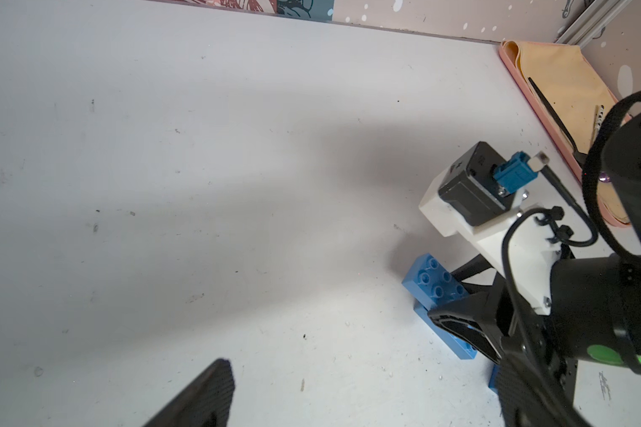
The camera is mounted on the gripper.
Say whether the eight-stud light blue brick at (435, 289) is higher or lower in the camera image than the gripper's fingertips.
higher
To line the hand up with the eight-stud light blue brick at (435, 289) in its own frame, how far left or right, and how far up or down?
6.3 cm to the right, 8.0 cm down
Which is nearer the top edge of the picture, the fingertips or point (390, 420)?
the fingertips
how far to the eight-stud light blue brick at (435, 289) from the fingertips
16.2 cm
